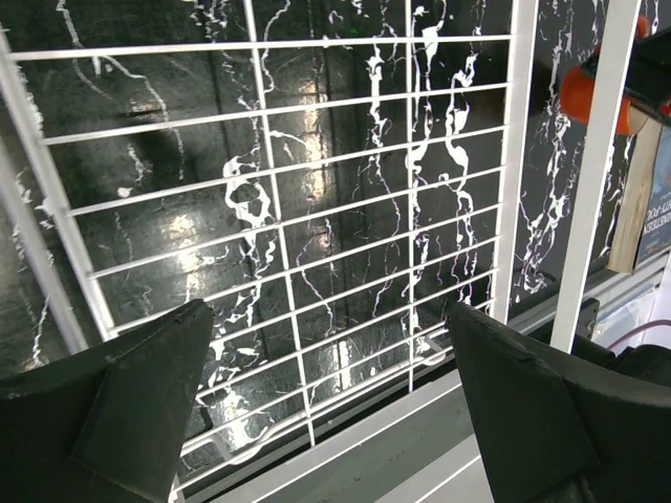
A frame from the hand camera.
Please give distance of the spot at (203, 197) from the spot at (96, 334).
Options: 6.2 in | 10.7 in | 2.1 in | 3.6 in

3.6 in

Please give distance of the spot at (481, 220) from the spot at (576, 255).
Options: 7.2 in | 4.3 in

4.3 in

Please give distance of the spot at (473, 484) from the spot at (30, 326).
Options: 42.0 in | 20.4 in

20.4 in

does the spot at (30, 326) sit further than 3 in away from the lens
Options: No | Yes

Yes

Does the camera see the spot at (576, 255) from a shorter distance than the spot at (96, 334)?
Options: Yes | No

No

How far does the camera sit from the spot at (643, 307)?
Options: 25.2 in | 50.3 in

25.2 in

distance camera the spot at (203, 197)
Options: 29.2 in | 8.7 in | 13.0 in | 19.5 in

8.7 in

